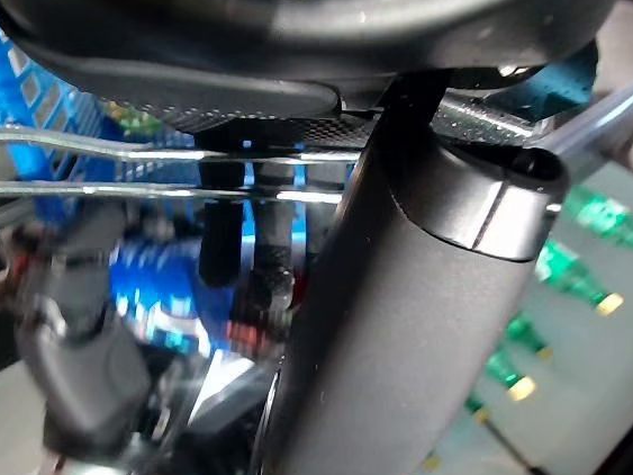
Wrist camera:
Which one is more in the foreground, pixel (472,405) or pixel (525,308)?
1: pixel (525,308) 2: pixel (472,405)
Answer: 2
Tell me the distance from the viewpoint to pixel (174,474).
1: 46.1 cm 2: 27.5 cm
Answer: 1
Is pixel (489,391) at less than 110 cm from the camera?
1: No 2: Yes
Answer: 2
